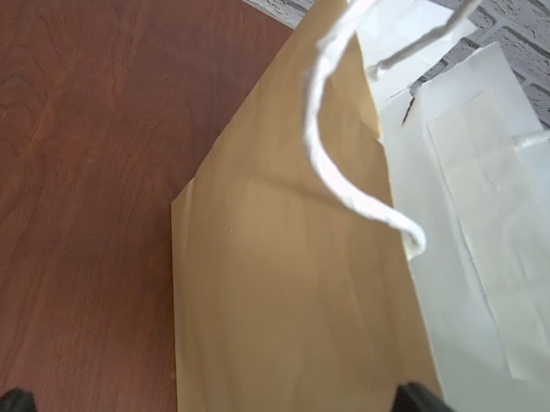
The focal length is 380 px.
Input: Determine the left-right offset of the bag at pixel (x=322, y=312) from the fingertips.
A. right by 4.5 cm
B. left by 4.5 cm
Output: A.
Input: What's the approach-axis offset to the bag from the fingertips?
A. 6.1 cm
B. 11.9 cm
Output: A.
